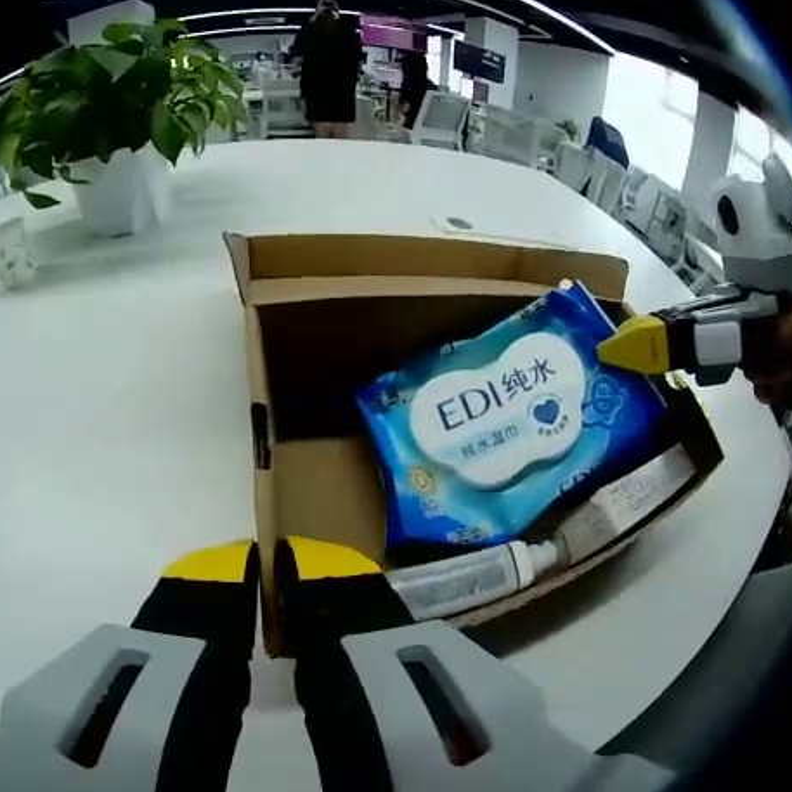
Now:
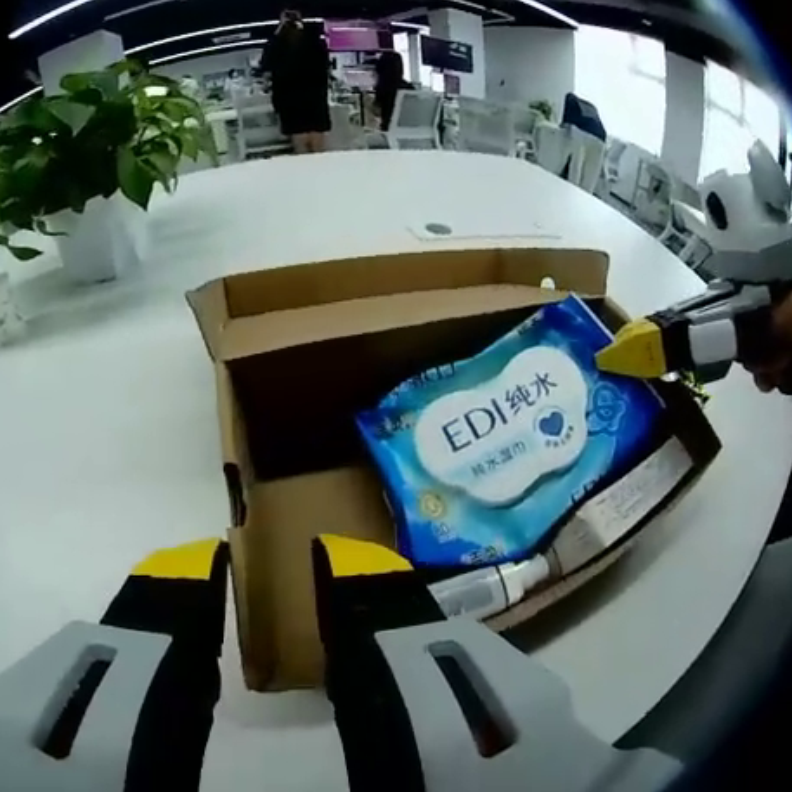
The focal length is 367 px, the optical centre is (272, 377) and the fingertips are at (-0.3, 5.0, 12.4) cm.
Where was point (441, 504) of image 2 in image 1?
[431, 481]
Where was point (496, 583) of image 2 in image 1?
[508, 563]
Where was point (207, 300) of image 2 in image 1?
[238, 248]
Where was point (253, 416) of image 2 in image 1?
[275, 369]
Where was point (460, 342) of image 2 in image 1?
[466, 322]
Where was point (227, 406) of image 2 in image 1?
[257, 348]
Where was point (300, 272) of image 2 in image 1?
[326, 241]
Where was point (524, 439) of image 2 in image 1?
[517, 424]
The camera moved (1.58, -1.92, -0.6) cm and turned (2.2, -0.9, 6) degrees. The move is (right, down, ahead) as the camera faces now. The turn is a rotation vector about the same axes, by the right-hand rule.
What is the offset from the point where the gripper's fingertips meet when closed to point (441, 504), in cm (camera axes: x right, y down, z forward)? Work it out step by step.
Match in image 1: (431, 481)
Lens distortion: too large to triangulate
Depth ≈ 15.9 cm
Right of the camera ≈ 8.3 cm
Down from the camera ≈ 6.2 cm
From the fingertips = (right, down, depth) - fingertips = (8.3, 6.2, 15.9) - (-0.3, 5.0, 12.4) = (8.6, 1.2, 3.5) cm
Between the fingers? no
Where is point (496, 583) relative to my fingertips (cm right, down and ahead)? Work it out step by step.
Match in image 1: (508, 563)
Lens distortion: too large to triangulate
Depth ≈ 13.8 cm
Right of the camera ≈ 11.3 cm
Down from the camera ≈ 10.4 cm
From the fingertips = (right, down, depth) - fingertips = (11.3, 10.4, 13.8) - (-0.3, 5.0, 12.4) = (11.6, 5.4, 1.4) cm
Between the fingers? no
